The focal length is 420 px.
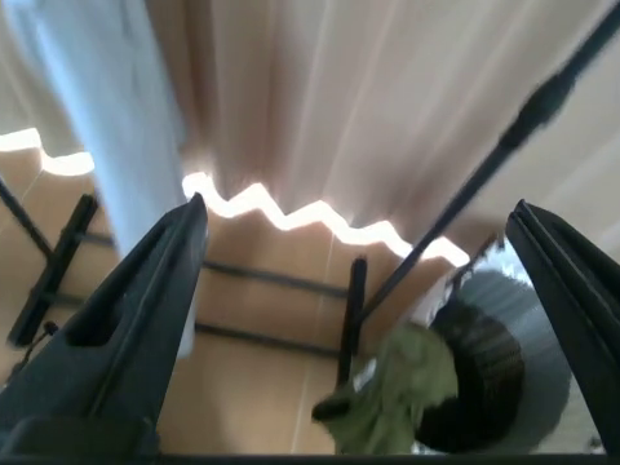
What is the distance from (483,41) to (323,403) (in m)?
0.617

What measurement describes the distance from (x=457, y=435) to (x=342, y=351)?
13.17 inches

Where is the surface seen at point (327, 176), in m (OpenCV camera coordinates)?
(0.043, -0.127, 0.949)

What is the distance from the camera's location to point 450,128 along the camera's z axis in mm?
762

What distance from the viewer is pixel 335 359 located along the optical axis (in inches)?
39.42

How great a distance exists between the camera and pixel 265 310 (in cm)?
101.0

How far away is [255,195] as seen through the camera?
1070 mm

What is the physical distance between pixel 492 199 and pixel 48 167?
107.3 centimetres

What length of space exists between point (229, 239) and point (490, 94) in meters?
0.674

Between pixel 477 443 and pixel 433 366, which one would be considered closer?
pixel 433 366

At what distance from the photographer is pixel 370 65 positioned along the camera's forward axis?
67.1cm

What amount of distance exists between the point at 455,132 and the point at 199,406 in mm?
771

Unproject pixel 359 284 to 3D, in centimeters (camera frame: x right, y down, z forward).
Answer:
(13.2, 13.6, 107.6)

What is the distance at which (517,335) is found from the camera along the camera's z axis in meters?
0.956

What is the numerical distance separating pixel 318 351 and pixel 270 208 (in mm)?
380

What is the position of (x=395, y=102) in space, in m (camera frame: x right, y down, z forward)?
(0.155, -0.231, 0.733)

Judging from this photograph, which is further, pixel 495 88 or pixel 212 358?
pixel 212 358

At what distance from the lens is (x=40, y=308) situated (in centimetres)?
91.4

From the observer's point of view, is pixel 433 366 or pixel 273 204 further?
pixel 273 204

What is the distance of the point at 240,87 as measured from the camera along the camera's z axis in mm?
740

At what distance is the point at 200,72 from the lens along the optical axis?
72.5 cm
